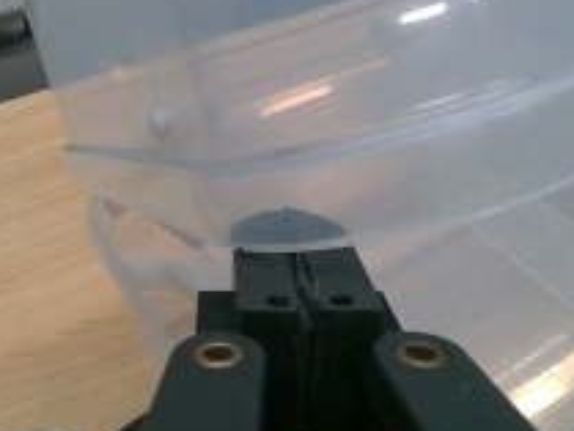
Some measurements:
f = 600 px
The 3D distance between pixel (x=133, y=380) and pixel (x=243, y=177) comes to 7.5 inches.
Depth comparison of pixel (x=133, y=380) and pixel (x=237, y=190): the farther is pixel (x=133, y=380).
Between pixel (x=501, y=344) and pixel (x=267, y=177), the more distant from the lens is pixel (x=501, y=344).
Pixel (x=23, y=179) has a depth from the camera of 14.9 inches.
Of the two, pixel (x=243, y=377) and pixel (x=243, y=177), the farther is pixel (x=243, y=177).
